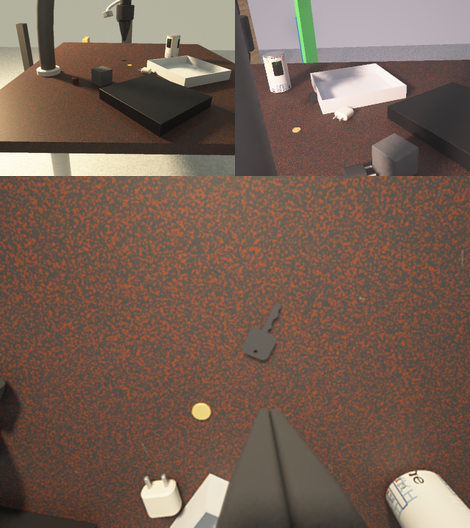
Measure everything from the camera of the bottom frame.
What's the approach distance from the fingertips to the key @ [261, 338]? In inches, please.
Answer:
3.7 inches.
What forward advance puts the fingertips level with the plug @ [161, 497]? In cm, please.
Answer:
7.2 centimeters.
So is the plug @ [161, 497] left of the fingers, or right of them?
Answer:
Left.
